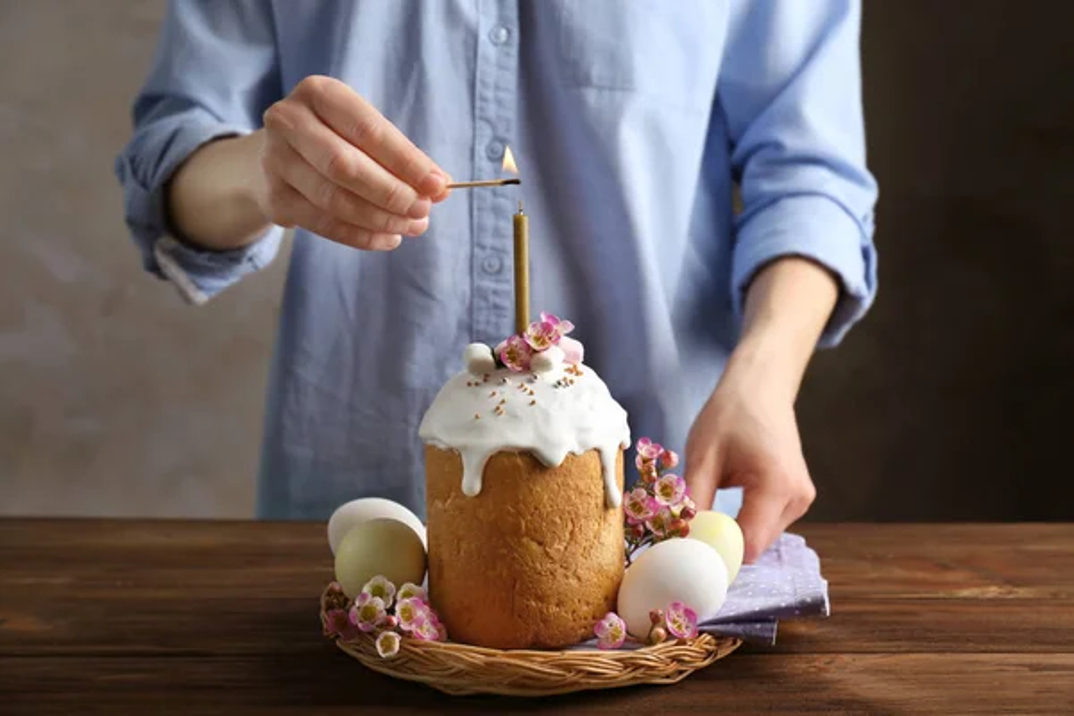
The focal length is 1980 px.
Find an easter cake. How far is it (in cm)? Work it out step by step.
Location: (523, 493)
Endpoints: (519, 647), (545, 314)
Size in the image = √((545 - 519)² + (647 - 314)²) = 334 px
True size ≈ 18.2 cm
Depth = focal length · true size / size in the image = 1980 · 18.2 / 334 = 107.9 cm
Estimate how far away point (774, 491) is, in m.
1.24
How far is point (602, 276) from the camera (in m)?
1.49
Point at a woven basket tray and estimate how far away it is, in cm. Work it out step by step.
Location: (539, 664)
Endpoints: (339, 647), (740, 643)
Size in the image = √((740 - 339)² + (647 - 643)²) = 401 px
True size ≈ 20.8 cm
Depth = focal length · true size / size in the image = 1980 · 20.8 / 401 = 102.7 cm
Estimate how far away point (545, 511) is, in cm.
107.6
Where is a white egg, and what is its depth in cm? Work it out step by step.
Location: (672, 582)
Endpoints: (618, 605), (722, 562)
Size in the image = √((722 - 618)² + (605 - 562)²) = 113 px
True size ≈ 6.1 cm
Depth = focal length · true size / size in the image = 1980 · 6.1 / 113 = 106.9 cm
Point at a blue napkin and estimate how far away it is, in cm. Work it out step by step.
Location: (772, 593)
Endpoints: (709, 632), (818, 559)
Size in the image = √((818 - 709)² + (632 - 559)²) = 131 px
True size ≈ 7.6 cm
Depth = focal length · true size / size in the image = 1980 · 7.6 / 131 = 114.9 cm
